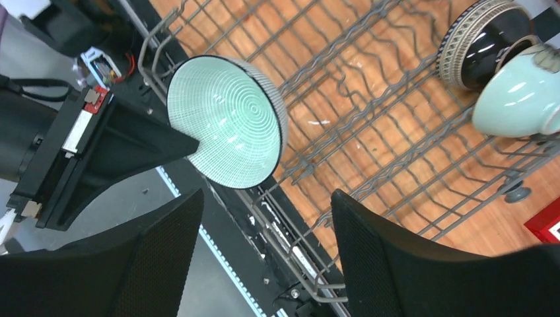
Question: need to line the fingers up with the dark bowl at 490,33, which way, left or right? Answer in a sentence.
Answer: The lateral correction needed for the dark bowl at 490,33 is to the right.

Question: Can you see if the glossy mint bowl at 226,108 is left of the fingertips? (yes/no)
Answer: yes

